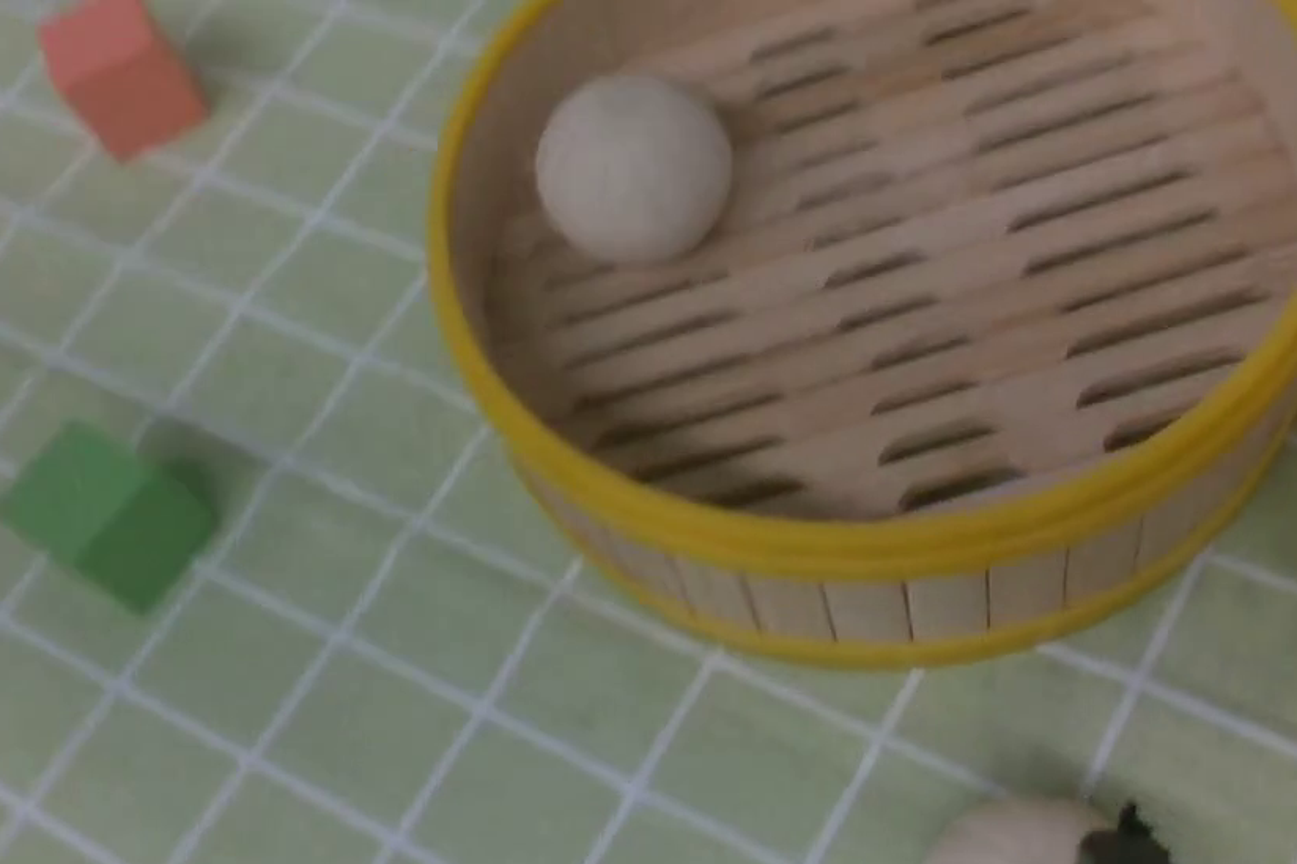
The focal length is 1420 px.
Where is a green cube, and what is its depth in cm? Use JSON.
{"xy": [92, 505], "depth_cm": 37.8}
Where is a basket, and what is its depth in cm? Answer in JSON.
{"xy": [888, 430], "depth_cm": 34.6}
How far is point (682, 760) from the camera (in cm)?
35.3
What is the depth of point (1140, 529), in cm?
31.3
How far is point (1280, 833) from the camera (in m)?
0.321
